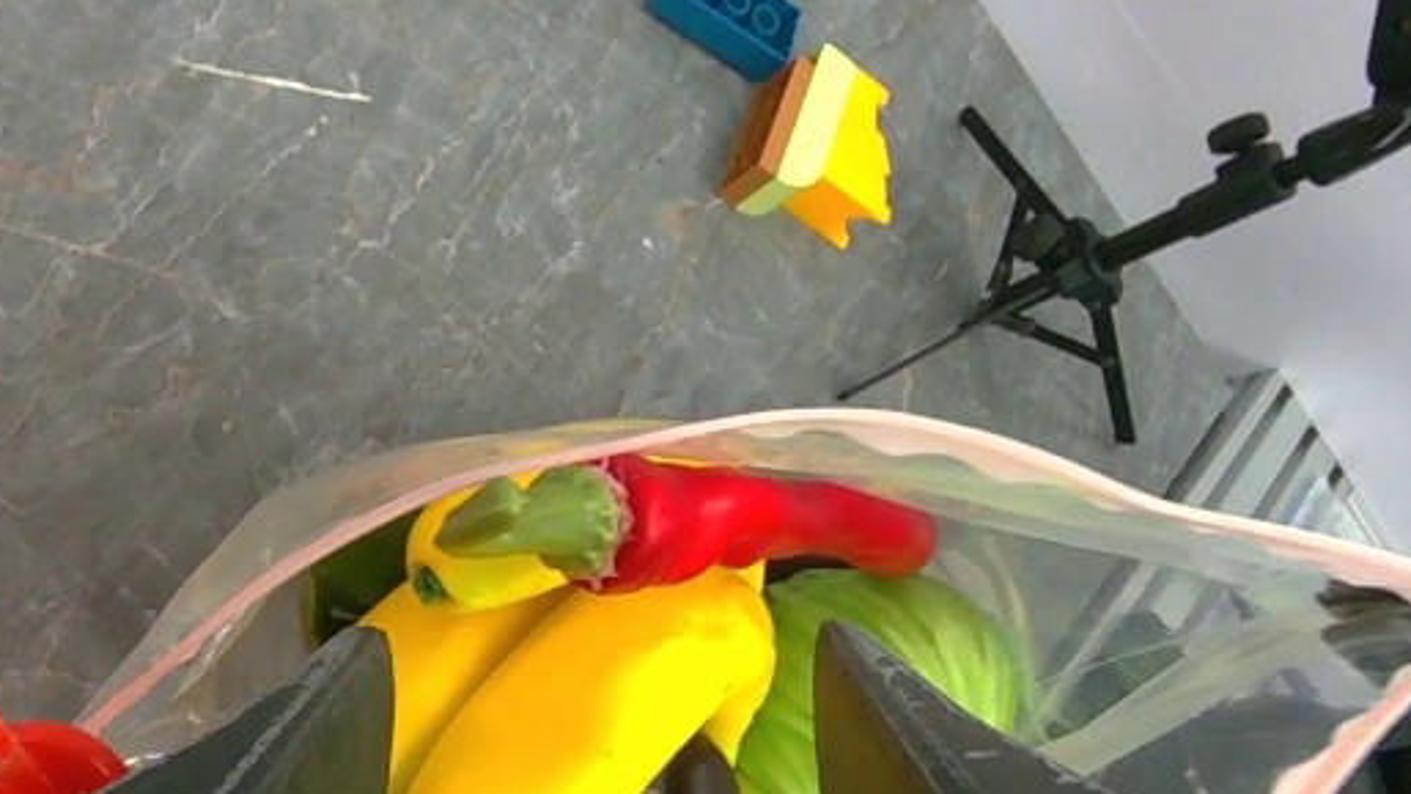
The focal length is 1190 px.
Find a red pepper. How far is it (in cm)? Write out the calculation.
Location: (632, 526)
Endpoints: (687, 468), (687, 578)
Size in the image = 578 - 468 = 110 px
Actual size ≈ 2.0 cm
Distance = focal length * actual size / size in the image = 1190 * 2.0 / 110 = 21.6 cm
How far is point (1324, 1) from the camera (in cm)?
56.2
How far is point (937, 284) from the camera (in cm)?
56.6
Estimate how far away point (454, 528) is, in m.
0.209
